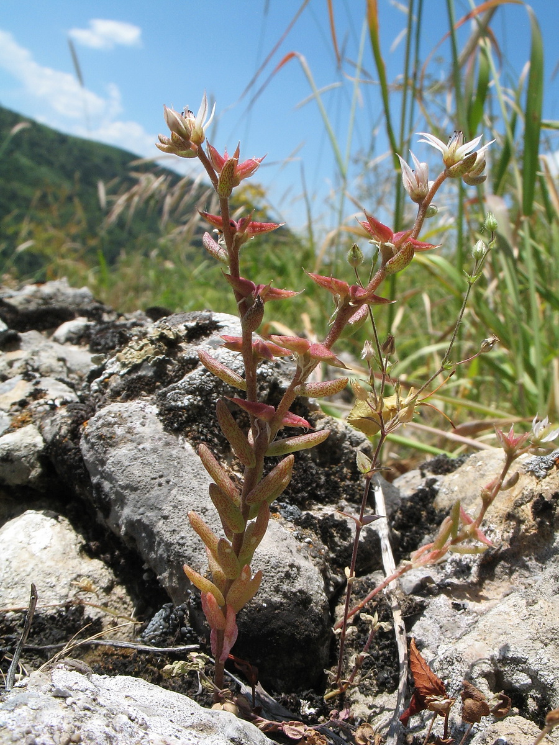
Depth-wise, which is further back, the green grass blade near x=533, y=117 or the sedum plant near x=305, y=353?
The green grass blade

Okay, and how long is the sedum plant near x=305, y=353?
4.6 inches

Actual length of the white flower near x=453, y=146, please.
0.5 inches

Need depth of the white flower near x=453, y=146 from the camera.
5.3 inches

